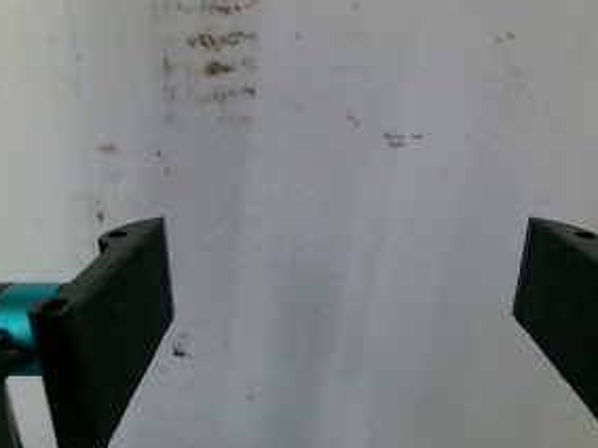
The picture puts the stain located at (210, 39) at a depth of 19.2 centimeters.
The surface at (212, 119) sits 20.0 centimeters from the camera.
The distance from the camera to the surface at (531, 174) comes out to 19.7 centimeters.
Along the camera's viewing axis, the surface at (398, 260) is 21.0 centimeters out.
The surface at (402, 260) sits 21.0 centimeters from the camera.
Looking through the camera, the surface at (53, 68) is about 19.8 centimeters away.
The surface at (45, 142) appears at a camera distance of 20.6 centimeters.
